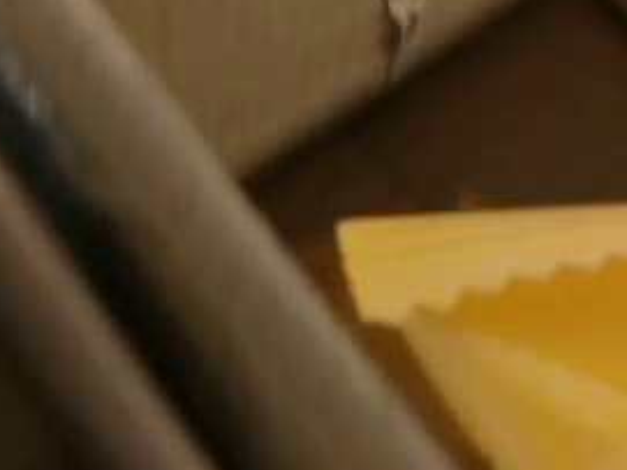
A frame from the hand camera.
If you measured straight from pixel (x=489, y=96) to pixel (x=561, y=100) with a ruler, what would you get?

2.0 centimeters

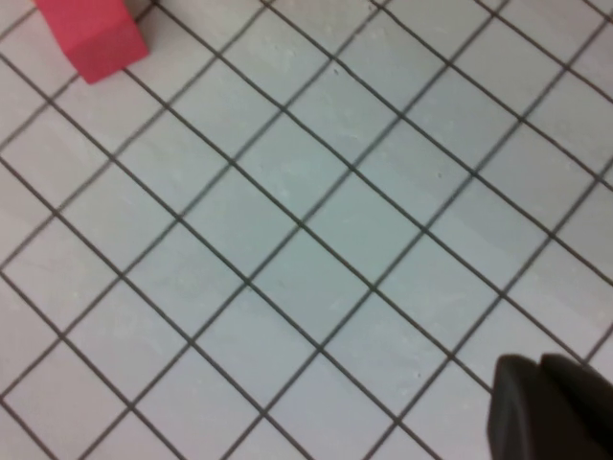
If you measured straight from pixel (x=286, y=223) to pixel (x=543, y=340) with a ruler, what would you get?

13.6 centimeters

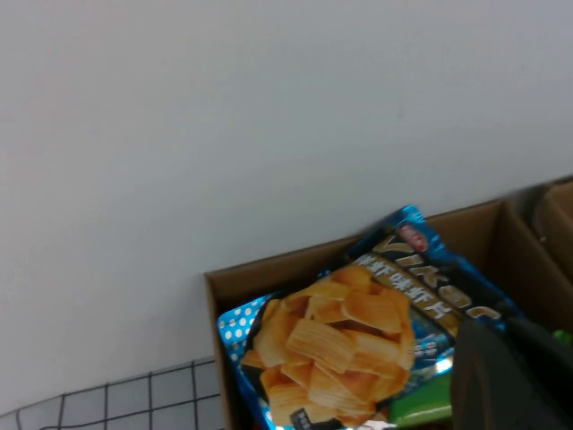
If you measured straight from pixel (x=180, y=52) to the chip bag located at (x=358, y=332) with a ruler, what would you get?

25.3 centimeters

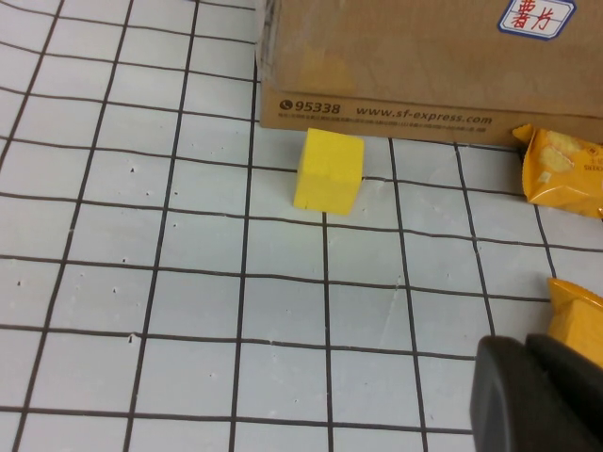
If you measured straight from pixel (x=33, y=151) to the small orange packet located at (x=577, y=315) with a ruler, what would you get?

33.2 centimeters

